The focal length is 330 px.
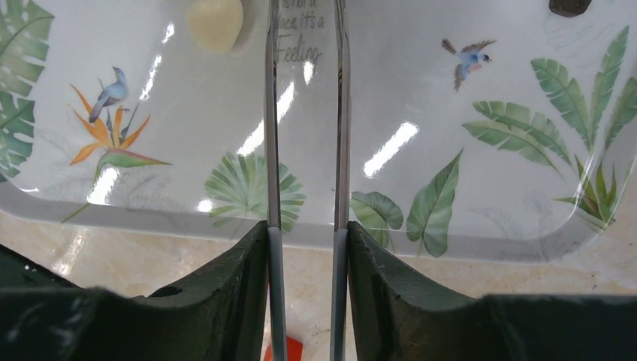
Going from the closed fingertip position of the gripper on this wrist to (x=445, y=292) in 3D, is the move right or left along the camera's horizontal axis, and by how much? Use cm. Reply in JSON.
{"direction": "right", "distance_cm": 3.3}

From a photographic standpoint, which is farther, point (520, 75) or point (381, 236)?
point (381, 236)

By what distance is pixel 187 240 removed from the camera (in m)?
0.257

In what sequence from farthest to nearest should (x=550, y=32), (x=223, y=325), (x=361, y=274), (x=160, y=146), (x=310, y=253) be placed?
(x=310, y=253)
(x=160, y=146)
(x=550, y=32)
(x=361, y=274)
(x=223, y=325)

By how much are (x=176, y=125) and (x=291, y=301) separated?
16.5 centimetres

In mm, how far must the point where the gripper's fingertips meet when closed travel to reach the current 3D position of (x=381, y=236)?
101

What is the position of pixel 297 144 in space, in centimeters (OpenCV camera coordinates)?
(-1.4, -2.6, 21.7)

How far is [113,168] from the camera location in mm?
233

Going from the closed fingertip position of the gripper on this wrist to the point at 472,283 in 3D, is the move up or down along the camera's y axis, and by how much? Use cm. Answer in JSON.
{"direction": "down", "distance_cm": 5.9}

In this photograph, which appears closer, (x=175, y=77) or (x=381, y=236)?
(x=175, y=77)

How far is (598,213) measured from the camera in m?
0.215

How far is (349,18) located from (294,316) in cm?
23.0

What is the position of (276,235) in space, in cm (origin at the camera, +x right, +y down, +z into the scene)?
(-1.7, 2.1, 12.9)

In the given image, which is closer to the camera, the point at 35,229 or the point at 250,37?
the point at 250,37

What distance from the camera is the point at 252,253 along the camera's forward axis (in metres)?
0.103

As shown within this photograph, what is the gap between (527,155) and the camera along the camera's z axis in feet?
0.698

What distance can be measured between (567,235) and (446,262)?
0.275 ft

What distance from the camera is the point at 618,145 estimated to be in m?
0.202

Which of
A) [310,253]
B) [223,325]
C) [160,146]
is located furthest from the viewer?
[310,253]

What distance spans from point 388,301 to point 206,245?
217 millimetres

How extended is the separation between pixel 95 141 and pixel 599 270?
15.13 inches

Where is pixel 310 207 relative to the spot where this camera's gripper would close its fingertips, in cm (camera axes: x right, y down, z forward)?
(-0.2, -0.2, 8.5)

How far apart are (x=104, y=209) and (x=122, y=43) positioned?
0.122 metres

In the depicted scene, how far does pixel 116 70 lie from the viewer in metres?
0.207

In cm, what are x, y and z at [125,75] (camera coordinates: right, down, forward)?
(-12.5, -6.9, 20.8)

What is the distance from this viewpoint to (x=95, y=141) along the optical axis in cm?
22.6

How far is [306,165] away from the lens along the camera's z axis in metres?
0.222
